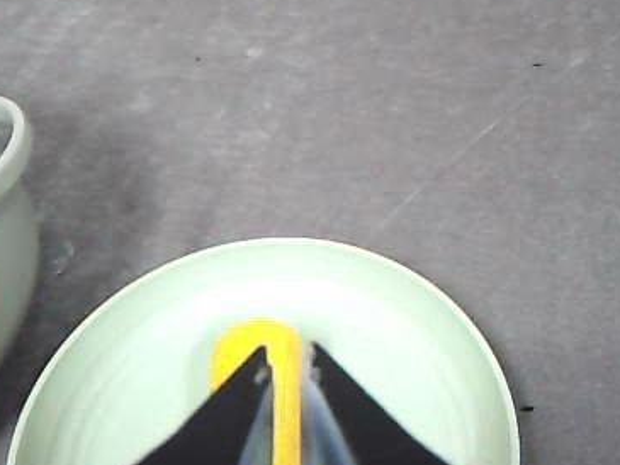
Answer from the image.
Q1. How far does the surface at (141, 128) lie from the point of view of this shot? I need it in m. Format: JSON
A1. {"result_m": 0.491}

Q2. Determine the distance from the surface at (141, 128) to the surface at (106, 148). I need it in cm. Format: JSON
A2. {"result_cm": 2.7}

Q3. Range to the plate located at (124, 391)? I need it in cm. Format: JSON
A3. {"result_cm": 34.7}

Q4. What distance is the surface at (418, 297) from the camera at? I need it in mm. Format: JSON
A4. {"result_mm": 348}

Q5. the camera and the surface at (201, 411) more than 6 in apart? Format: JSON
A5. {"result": false}

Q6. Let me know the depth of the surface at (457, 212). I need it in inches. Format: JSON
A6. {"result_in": 16.2}

